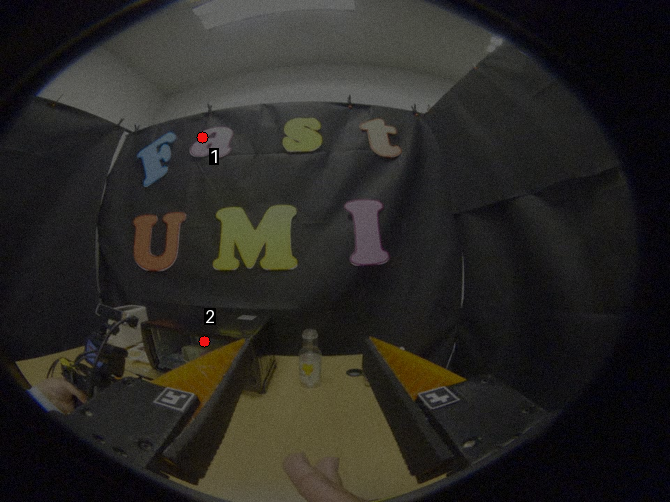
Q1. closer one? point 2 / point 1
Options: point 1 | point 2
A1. point 2

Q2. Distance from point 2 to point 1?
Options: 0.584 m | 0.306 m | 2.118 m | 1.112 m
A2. 1.112 m

